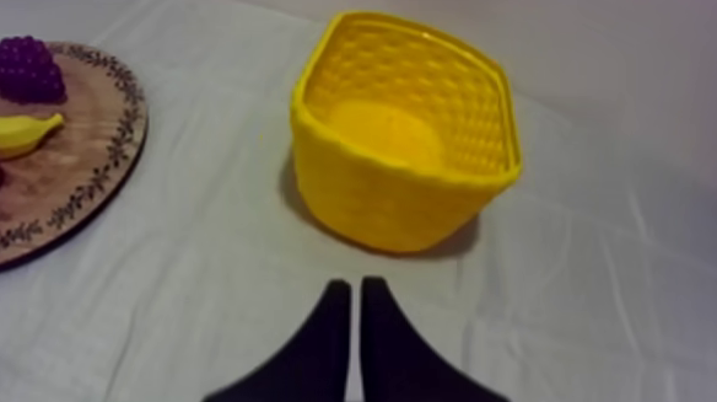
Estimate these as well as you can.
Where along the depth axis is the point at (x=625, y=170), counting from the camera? 589 mm.
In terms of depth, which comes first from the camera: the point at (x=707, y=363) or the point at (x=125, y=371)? The point at (x=125, y=371).
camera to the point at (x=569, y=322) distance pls 394 mm.
